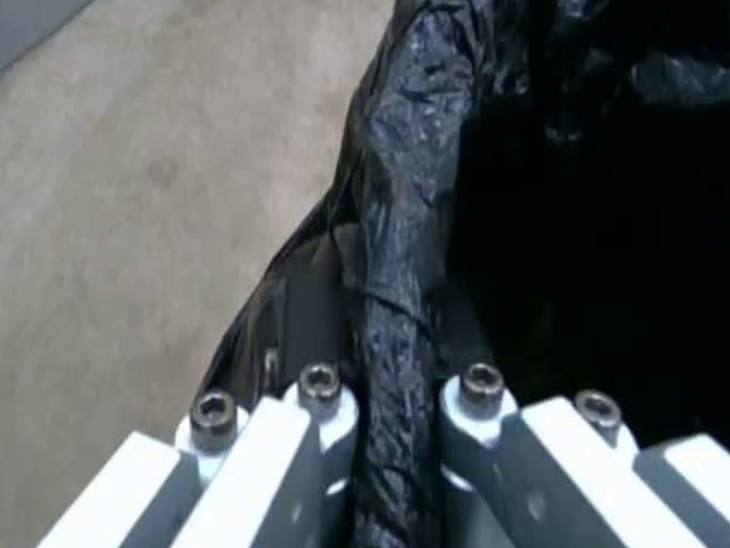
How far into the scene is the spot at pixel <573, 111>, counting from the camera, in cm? 17.8 centimetres.
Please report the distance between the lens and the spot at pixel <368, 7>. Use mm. Close to 888 millimetres.
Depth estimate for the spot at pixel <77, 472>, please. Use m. Around 0.403 metres.
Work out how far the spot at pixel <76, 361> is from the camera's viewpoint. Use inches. It's roughly 17.4 inches from the lens.
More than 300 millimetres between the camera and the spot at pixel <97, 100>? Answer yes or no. Yes.
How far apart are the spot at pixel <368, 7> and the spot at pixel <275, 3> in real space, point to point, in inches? Just about 6.6 inches.
